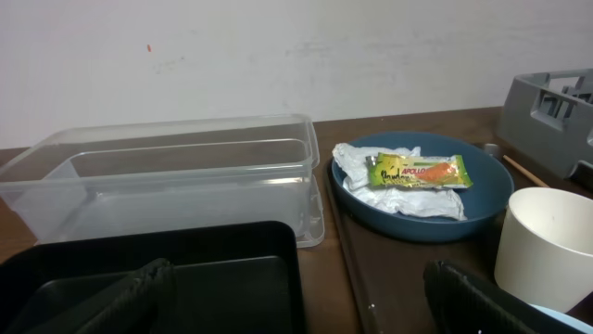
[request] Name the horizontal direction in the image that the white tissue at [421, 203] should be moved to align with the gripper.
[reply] Left.
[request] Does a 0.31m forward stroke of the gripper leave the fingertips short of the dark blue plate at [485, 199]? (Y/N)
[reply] N.
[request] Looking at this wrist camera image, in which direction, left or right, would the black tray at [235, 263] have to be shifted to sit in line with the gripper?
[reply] Right.
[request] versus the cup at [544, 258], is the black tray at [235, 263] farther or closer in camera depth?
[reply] Farther.
